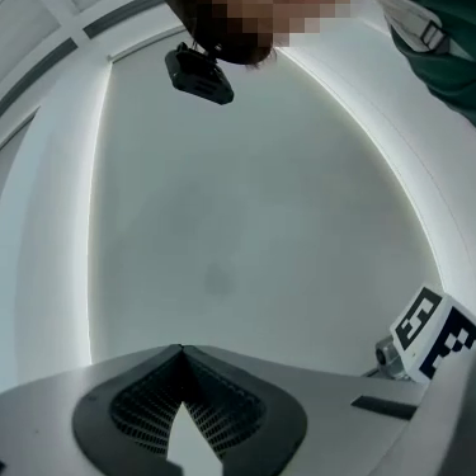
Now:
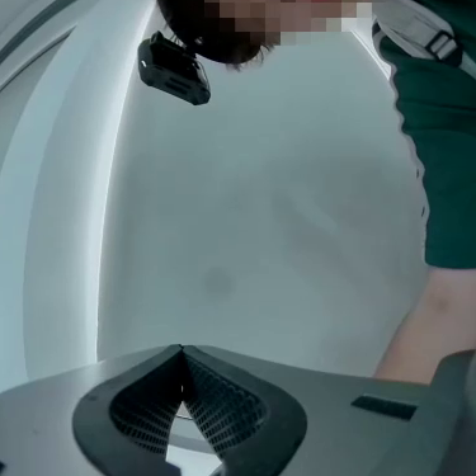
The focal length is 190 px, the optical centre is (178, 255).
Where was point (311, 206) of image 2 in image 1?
[286, 298]
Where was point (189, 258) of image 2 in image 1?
hidden
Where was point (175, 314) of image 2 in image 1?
hidden
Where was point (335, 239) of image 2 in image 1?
[316, 328]
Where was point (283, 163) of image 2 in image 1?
[251, 255]
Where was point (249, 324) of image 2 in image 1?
hidden
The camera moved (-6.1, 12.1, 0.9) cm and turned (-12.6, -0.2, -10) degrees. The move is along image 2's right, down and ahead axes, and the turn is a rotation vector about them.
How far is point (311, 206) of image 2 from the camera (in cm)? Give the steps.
Match in image 1: (286, 298)
Lens distortion: too large to triangulate
Depth ≈ 28.3 cm
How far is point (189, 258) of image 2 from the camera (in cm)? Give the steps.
Match in image 1: hidden, so can't triangulate
Depth ≈ 34.8 cm
